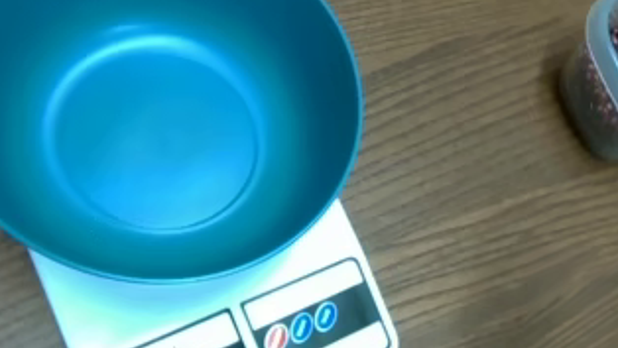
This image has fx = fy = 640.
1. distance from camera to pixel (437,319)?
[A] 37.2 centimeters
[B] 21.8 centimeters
[A] 37.2 centimeters
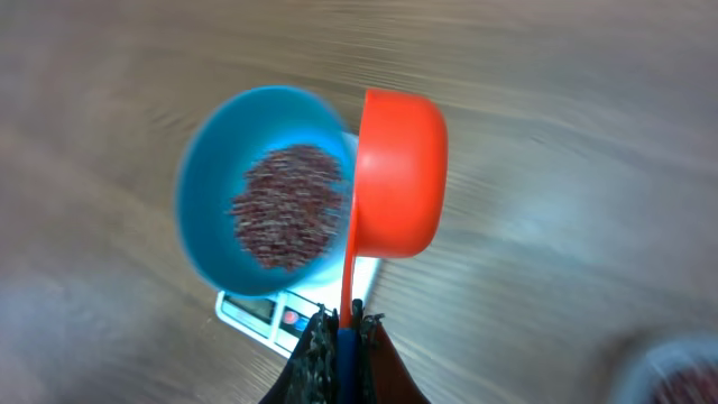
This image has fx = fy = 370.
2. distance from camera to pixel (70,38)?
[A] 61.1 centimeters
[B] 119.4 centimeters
[A] 61.1 centimeters
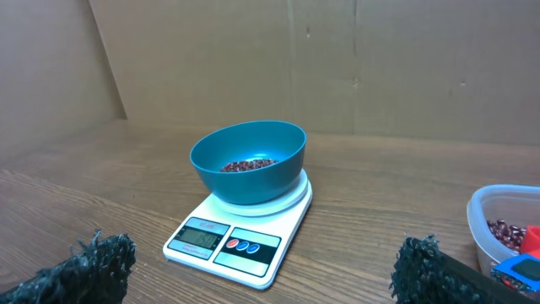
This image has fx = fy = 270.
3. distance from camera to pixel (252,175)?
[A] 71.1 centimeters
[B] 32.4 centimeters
[B] 32.4 centimeters
